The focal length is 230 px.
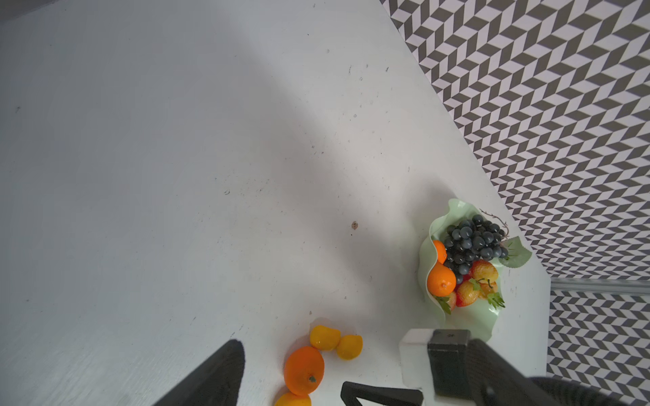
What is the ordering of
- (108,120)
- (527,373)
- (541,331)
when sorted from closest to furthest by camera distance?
(108,120), (527,373), (541,331)

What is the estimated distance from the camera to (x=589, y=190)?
0.522 m

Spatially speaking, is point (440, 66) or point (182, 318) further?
point (440, 66)

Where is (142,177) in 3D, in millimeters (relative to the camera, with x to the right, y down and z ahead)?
(-176, -31, 200)

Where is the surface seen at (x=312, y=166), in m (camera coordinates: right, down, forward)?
(-0.039, -0.060, 0.301)

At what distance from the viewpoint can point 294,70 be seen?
304mm

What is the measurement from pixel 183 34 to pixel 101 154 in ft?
0.457

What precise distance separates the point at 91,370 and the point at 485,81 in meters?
0.661

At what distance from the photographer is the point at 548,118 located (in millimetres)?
456

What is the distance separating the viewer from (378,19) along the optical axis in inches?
16.08

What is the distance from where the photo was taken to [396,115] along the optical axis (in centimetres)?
41.0

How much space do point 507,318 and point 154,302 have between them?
0.677 meters

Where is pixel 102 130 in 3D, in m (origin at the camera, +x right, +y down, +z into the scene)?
(-0.200, -0.066, 0.189)

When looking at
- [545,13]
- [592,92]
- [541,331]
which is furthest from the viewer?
[541,331]

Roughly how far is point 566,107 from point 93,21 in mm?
680

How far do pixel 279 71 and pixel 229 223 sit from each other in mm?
192

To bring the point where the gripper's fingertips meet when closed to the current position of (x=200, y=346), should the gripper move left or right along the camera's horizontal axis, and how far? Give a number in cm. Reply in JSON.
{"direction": "left", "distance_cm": 13.0}

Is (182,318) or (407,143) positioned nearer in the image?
(182,318)

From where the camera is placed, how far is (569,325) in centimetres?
72.9

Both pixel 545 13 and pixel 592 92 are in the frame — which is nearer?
pixel 545 13

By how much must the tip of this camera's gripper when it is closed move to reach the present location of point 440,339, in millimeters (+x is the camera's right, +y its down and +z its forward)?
(66, 29, 60)

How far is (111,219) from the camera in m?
0.185

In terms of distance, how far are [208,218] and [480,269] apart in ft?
1.337

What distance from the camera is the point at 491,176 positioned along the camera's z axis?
0.602 meters

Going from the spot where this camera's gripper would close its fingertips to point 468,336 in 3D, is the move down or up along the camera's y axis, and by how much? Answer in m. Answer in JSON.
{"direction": "down", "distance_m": 0.026}

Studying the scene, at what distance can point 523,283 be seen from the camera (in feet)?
2.054

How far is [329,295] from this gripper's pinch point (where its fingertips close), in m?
0.201
